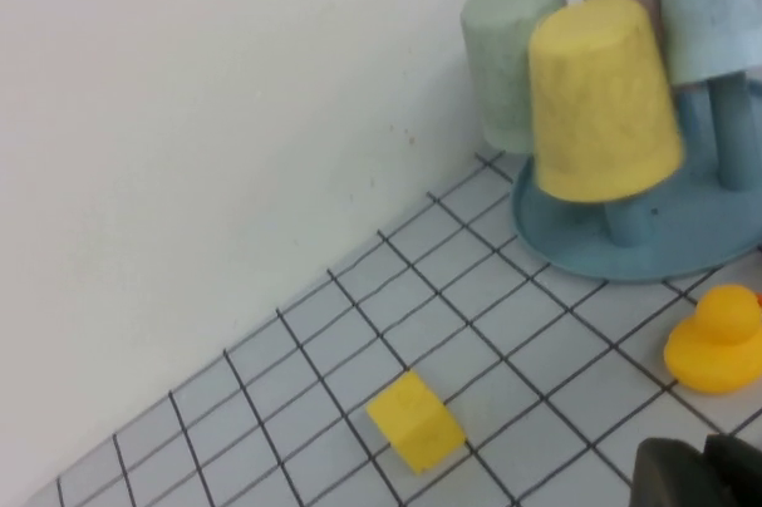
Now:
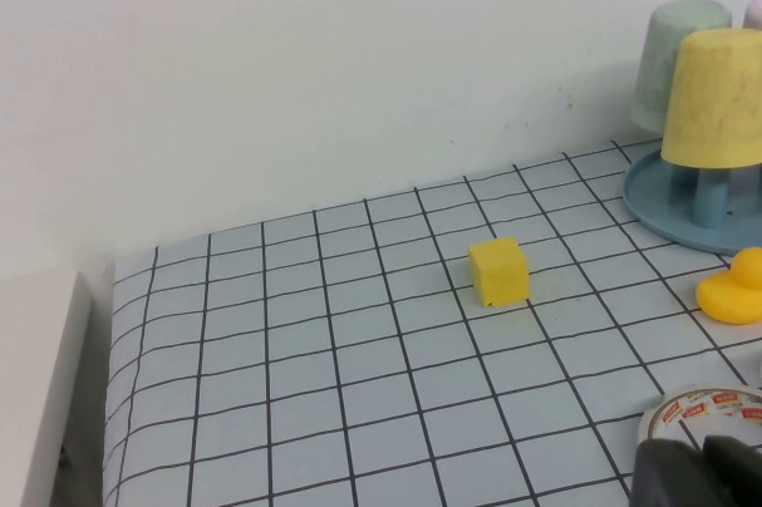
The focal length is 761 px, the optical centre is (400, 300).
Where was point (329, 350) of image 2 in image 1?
out of view
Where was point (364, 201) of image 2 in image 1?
[225, 354]
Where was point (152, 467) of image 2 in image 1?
out of view
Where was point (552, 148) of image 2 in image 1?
[416, 192]
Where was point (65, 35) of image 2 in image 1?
out of view
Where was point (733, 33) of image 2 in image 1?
[584, 24]
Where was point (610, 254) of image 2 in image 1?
[538, 328]
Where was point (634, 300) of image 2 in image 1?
[594, 393]
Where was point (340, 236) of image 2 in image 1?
[212, 422]
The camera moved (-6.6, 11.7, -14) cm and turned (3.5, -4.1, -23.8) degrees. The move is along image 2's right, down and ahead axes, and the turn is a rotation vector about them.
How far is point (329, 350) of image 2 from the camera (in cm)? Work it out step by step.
Same point in image 1: out of view, so can't triangulate
Depth by eye ≈ 53.5 cm
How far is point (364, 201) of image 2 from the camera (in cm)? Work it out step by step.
Same point in image 1: (225, 354)
Lens distortion: small
Corrected for the turn = (225, 354) rotated by (-3.5, 4.1, 23.8) degrees = (263, 335)
Parallax in y = 335 − 201 = 134 px
Pixels from centre = 335 − 300 = 35 px
Depth = (focal length × move down − pixels from centre × move ahead) ÷ parallax = (761 × 11.7 − 35 × (-14)) ÷ 134 = (8903.7 − (-490)) ÷ 134 = 9393.7 ÷ 134 = 70.1 cm
